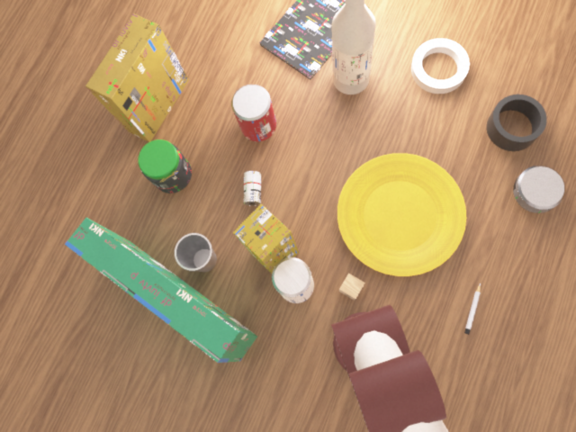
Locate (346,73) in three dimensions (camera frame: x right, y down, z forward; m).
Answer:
(0.112, -0.271, 1.028)

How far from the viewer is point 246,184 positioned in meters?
1.049

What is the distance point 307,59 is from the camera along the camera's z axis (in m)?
1.125

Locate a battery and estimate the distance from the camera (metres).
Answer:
(252, 188), 1.042 metres

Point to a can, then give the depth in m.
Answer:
[292,280], 0.902 m

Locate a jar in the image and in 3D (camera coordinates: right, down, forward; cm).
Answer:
(165, 166), at (-22.7, -9.2, 99.9)

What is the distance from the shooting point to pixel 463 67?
1.075 metres

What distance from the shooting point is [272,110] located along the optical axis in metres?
1.031

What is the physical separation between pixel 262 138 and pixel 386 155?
24.7 cm

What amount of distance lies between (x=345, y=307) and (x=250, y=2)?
0.689 metres

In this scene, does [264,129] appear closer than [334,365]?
No

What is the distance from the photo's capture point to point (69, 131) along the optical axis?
45.06 inches

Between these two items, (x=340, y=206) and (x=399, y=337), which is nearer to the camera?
(x=399, y=337)

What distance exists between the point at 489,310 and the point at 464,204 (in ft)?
0.650

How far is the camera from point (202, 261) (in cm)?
104.5

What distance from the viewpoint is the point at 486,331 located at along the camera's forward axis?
97.1cm

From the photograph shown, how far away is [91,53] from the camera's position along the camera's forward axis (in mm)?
1188

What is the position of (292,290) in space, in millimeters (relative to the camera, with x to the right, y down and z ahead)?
(7, 123, 898)

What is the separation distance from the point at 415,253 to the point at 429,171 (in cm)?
16.1

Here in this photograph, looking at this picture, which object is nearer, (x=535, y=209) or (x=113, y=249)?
(x=113, y=249)
